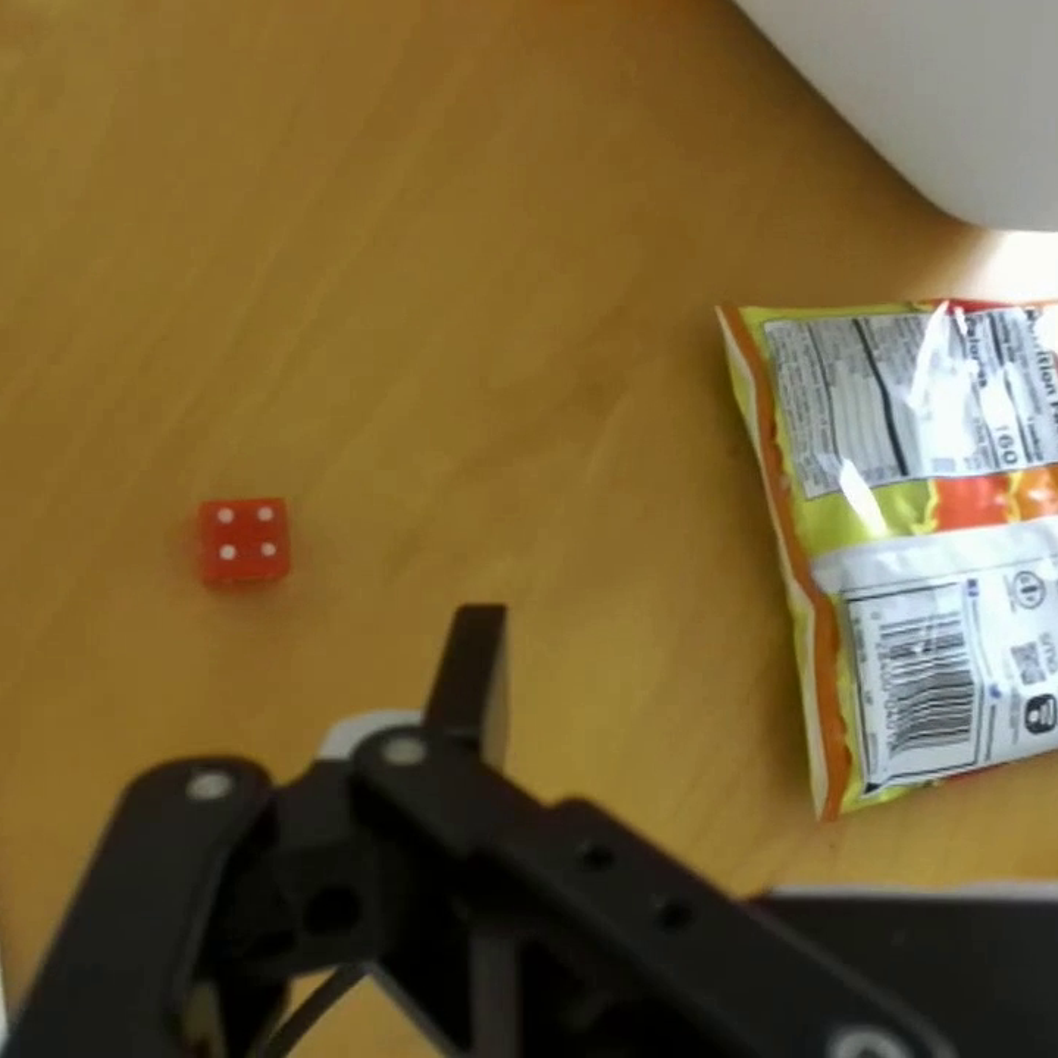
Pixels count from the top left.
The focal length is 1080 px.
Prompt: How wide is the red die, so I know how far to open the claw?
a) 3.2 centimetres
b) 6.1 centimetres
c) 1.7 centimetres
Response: c

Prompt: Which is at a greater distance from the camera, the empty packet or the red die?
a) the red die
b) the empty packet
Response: b

